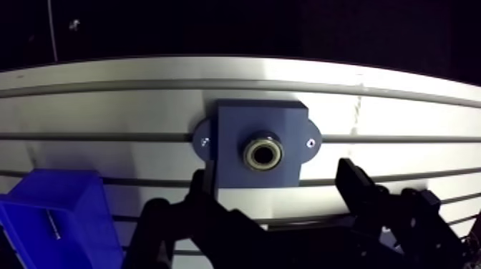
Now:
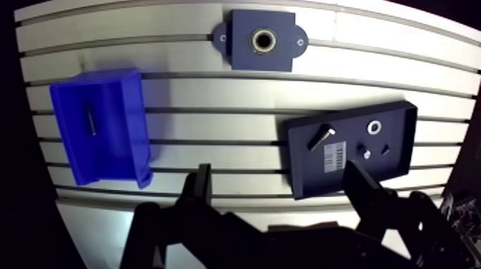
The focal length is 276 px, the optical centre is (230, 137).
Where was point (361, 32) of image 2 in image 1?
[387, 120]
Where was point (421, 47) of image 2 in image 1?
[453, 127]
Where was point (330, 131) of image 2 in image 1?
hidden
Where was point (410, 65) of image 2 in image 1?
[438, 150]
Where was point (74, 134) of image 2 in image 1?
[33, 245]
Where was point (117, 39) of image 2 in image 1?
[70, 132]
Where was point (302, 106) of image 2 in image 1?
[307, 213]
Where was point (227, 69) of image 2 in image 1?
hidden
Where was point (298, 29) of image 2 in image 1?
[309, 127]
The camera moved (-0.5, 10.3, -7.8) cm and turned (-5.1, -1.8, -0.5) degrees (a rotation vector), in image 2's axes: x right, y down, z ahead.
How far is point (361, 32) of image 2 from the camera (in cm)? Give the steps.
Same point in image 1: (387, 120)
Lens distortion: too large to triangulate
Depth by eye ≈ 32.2 cm
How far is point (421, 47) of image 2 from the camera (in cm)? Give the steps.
Same point in image 1: (453, 127)
Lens distortion: too large to triangulate
Depth by eye ≈ 32.6 cm
